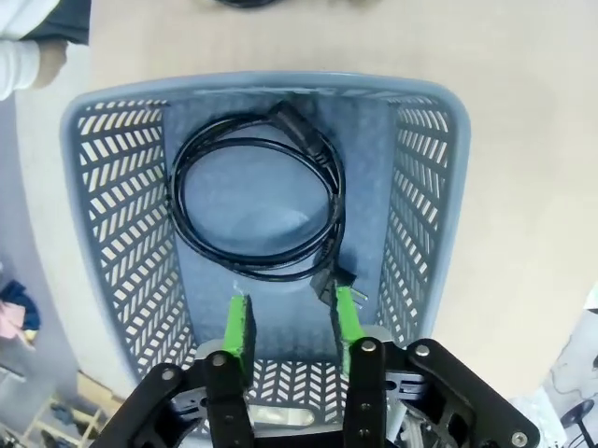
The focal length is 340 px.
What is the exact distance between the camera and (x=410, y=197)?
0.229 m

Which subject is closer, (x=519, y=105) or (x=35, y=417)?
(x=519, y=105)

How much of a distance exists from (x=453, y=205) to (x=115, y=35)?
1.019 feet

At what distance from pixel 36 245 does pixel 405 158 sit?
1.871 metres

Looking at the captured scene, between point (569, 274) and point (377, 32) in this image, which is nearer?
point (377, 32)

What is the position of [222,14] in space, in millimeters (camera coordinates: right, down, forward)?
(-63, -177, 236)

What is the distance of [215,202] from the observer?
301 mm

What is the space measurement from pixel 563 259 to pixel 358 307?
0.247m

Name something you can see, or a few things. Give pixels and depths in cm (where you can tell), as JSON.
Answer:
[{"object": "round black cable", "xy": [177, 190]}, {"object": "holey basket", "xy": [122, 233], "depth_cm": 22.9}]

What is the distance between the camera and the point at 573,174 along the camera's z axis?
0.262 metres

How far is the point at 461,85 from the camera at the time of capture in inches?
9.64

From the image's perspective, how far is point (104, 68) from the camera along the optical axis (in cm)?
25.6

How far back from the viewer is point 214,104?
0.873 feet

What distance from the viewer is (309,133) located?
255 millimetres

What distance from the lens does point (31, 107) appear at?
1.113m

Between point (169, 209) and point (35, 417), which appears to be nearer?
point (169, 209)

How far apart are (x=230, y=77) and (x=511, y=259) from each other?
1.041 ft

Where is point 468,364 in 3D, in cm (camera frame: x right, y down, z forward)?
(21.3, 17.1, 36.7)
